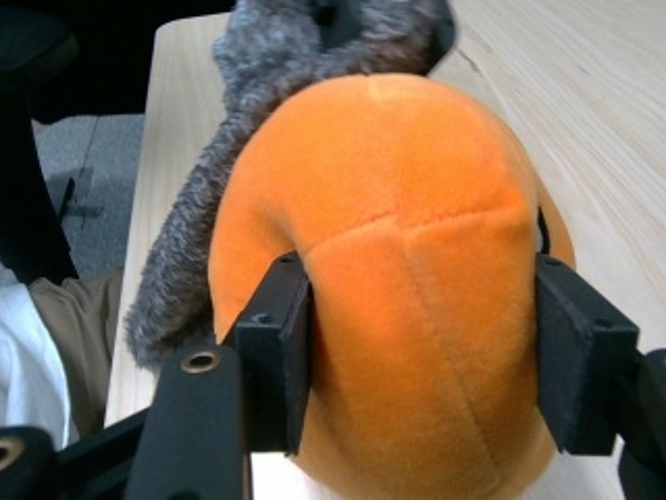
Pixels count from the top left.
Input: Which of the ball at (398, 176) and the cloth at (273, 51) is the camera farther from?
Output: the cloth
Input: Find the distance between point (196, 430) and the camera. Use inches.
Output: about 2.2 inches
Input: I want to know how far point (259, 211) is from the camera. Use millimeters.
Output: about 97 millimeters
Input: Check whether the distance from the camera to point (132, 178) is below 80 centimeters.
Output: no
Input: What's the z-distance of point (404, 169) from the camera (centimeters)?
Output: about 8.0 centimeters
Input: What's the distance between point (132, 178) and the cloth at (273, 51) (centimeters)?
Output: about 140.9 centimeters
